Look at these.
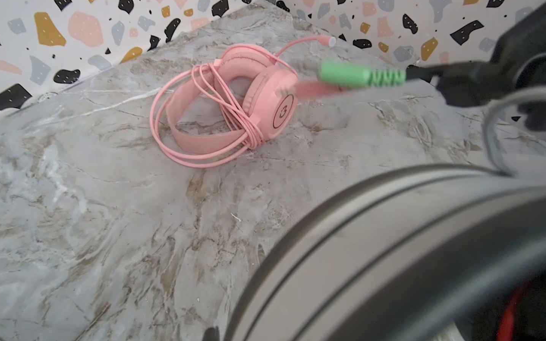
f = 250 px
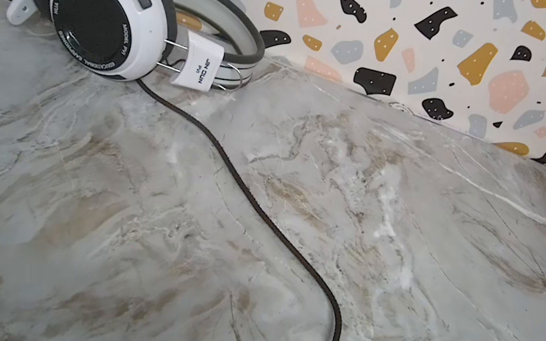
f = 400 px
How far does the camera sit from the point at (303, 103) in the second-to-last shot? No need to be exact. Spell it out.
Fifty centimetres
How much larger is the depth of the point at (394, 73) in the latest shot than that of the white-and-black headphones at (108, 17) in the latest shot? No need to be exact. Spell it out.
Twenty-two centimetres
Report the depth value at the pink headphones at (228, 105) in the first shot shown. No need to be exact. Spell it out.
Thirty-six centimetres
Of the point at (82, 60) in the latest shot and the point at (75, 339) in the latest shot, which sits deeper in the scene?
The point at (82, 60) in the latest shot
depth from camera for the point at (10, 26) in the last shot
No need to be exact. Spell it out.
Thirty-six centimetres
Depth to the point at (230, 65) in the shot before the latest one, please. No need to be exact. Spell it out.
Forty centimetres
